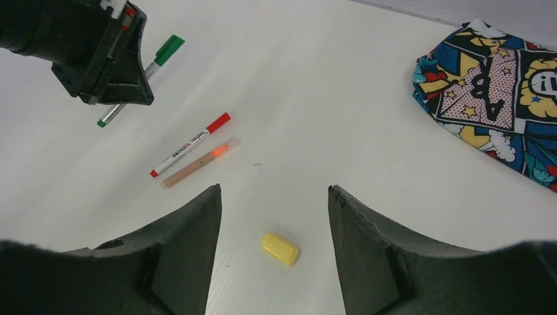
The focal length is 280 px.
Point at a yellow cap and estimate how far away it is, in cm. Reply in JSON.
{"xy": [280, 248], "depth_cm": 32.8}
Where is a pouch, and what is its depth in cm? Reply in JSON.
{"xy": [500, 86], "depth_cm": 39.7}
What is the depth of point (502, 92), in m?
0.40
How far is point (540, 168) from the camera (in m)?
0.36
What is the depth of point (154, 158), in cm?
40.5
